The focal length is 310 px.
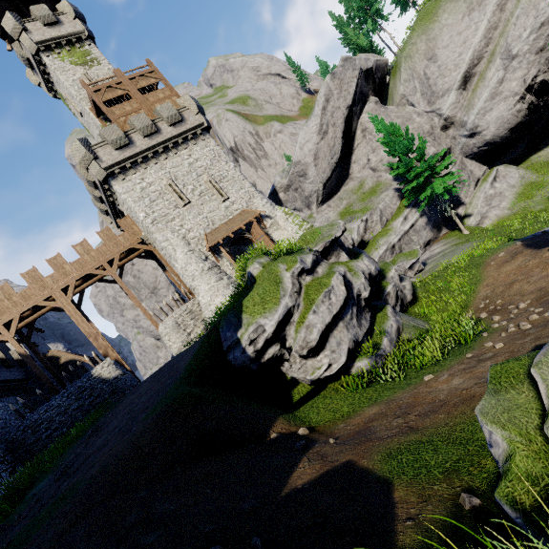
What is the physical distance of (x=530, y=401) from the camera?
12.3ft

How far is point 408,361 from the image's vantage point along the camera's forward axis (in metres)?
10.9

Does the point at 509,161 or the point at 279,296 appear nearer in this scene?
the point at 279,296

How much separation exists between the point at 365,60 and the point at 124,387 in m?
39.3

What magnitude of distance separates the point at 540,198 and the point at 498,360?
28.3m

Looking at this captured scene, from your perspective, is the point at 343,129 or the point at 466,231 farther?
the point at 343,129

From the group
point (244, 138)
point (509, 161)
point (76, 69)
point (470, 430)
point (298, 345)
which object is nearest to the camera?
point (470, 430)

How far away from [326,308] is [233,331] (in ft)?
11.3

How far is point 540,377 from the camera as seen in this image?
3600 mm

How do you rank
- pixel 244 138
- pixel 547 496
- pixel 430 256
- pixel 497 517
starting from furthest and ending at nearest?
pixel 244 138, pixel 430 256, pixel 497 517, pixel 547 496

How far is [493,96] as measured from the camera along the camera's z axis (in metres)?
27.7

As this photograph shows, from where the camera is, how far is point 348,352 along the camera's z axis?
10.9 meters

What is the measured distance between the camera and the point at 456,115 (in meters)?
30.4

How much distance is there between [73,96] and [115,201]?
38.6ft

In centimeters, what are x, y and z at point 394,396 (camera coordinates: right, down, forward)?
(355, 360, 882)

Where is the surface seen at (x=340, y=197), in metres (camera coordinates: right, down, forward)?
(7.69, -8.94, 35.40)

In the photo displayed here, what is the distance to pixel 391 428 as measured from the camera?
686cm

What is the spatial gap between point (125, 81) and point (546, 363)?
3421 cm

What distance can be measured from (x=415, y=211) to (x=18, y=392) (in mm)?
38709

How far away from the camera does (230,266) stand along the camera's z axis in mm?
25501

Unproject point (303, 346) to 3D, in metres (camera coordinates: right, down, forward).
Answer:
(1.00, 2.48, 10.47)

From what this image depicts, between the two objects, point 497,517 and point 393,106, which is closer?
point 497,517

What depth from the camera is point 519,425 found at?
359 cm
